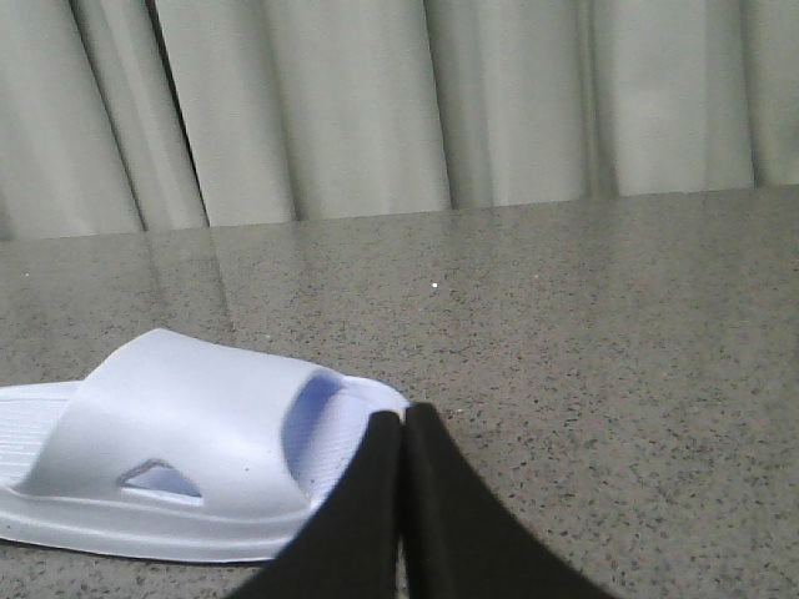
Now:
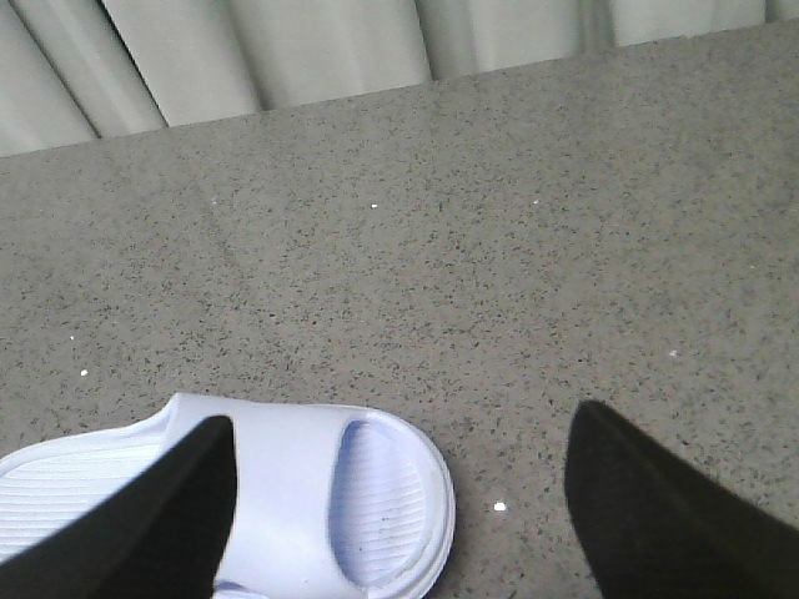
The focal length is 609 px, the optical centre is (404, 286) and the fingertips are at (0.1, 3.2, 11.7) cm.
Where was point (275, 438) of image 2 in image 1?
[237, 370]
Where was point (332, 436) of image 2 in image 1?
[298, 376]
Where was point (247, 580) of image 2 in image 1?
[184, 464]
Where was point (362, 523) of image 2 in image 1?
[321, 463]
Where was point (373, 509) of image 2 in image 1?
[335, 453]
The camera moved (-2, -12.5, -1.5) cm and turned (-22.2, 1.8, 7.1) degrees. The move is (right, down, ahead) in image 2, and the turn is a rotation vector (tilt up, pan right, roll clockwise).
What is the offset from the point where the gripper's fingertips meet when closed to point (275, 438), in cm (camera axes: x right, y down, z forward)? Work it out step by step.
Match in image 1: (237, 370)
Lens distortion: small
With the camera's turn undone = (237, 370) rotated by (22.2, -1.8, -7.1) degrees = (210, 153)
Disparity in y = 153 − 438 = -285 px
Pixels from centre = 153 − 286 = -133 px
Depth = (focal length × move down − pixels from centre × move ahead) / disparity = (609 × (-12.5) − (-133) × (-1.5)) / (-285) = (-7612.5 − 199.5) / (-285) = -7812 / (-285) = 27.4 cm
Right of the camera = (x − centre x) × depth / focal length = (275 − 404) × 27.4 / 609 = -5.8 cm
Down from the camera = (y − centre y) × depth / focal length = (438 − 286) × 27.4 / 609 = 6.8 cm
Offset = (right, down, depth) − fingertips = (-5.8, 6.8, 27.4) − (0.1, 3.2, 11.7) = (-5.9, 3.6, 15.7) cm
Would closing now pinch that exact spot? no
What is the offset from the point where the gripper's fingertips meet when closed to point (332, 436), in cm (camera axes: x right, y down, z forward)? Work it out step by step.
Match in image 1: (298, 376)
Lens distortion: small
With the camera's turn undone = (298, 376) rotated by (22.2, -1.8, -7.1) degrees = (274, 151)
Disparity in y = 151 − 436 = -285 px
Pixels from centre = 151 − 286 = -135 px
Depth = (focal length × move down − pixels from centre × move ahead) / disparity = (609 × (-12.5) − (-135) × (-1.5)) / (-285) = (-7612.5 − 202.5) / (-285) = -7815 / (-285) = 27.4 cm
Right of the camera = (x − centre x) × depth / focal length = (332 − 404) × 27.4 / 609 = -3.2 cm
Down from the camera = (y − centre y) × depth / focal length = (436 − 286) × 27.4 / 609 = 6.7 cm
Offset = (right, down, depth) − fingertips = (-3.2, 6.7, 27.4) − (0.1, 3.2, 11.7) = (-3.3, 3.5, 15.7) cm
Would closing now pinch that exact spot? no
